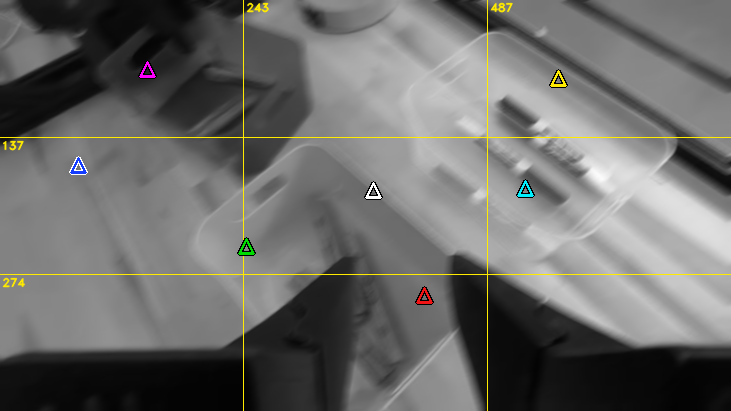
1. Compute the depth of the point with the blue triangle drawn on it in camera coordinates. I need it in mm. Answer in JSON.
{"value_mm": 438}
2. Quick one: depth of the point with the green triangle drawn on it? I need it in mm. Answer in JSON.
{"value_mm": 352}
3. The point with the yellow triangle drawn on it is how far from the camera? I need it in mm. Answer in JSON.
{"value_mm": 371}
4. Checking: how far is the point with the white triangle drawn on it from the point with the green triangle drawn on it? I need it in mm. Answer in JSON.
{"value_mm": 140}
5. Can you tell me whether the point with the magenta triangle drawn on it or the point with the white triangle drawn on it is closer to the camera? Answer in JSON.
{"value": "point with the white triangle drawn on it"}
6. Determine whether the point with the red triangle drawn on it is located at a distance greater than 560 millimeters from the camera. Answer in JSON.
{"value": false}
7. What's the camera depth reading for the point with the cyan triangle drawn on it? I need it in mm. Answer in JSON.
{"value_mm": 377}
